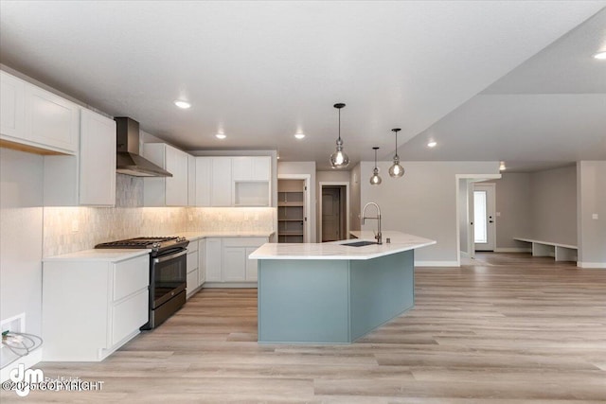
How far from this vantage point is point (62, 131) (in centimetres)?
252

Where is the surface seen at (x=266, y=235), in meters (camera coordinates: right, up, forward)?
(-0.60, -0.55, 5.06)

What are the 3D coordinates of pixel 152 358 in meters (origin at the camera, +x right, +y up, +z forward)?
(-1.32, -1.37, 2.70)

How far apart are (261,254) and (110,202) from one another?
166 centimetres

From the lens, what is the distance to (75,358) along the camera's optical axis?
8.61 feet

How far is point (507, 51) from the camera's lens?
6.72ft

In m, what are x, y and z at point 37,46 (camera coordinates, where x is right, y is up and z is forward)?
(-1.77, 1.03, 2.05)

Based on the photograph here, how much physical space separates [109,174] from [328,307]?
256cm

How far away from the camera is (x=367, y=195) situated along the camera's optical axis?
6.87 meters

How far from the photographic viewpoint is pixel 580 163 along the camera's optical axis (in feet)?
22.4

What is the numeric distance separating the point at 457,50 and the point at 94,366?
369 cm

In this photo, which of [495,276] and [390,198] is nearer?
[495,276]

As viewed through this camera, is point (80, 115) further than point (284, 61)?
Yes

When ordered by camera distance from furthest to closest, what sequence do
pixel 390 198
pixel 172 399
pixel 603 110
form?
pixel 390 198, pixel 603 110, pixel 172 399

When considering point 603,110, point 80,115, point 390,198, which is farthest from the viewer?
point 390,198

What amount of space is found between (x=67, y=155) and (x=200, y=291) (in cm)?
286

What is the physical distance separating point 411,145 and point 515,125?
5.41ft

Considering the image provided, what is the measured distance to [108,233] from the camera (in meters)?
3.51

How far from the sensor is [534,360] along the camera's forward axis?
104 inches

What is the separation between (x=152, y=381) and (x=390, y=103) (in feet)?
10.5

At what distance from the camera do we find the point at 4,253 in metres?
2.33

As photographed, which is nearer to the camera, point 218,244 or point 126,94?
point 126,94

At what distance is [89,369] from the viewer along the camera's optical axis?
251 centimetres
